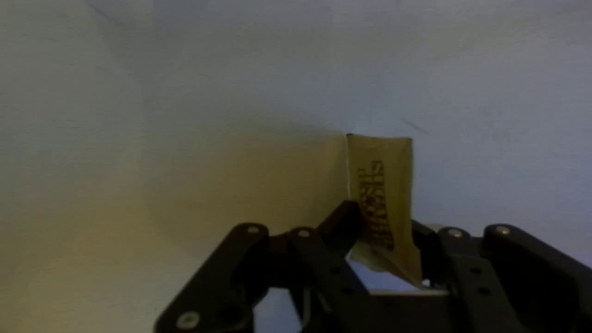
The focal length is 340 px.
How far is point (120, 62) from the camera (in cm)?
15.4
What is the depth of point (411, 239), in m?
0.126
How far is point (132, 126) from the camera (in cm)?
15.9
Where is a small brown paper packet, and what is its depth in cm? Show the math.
Position in the image: (381, 184)
Opposite edges: (378, 137), (388, 271)
Size in pixels = √((388 − 378)² + (271 − 137)²) = 134 px
Actual size ≈ 5.6 cm
Depth = focal length × actual size ÷ size in pixels = 340 × 5.6 ÷ 134 = 14.2 cm
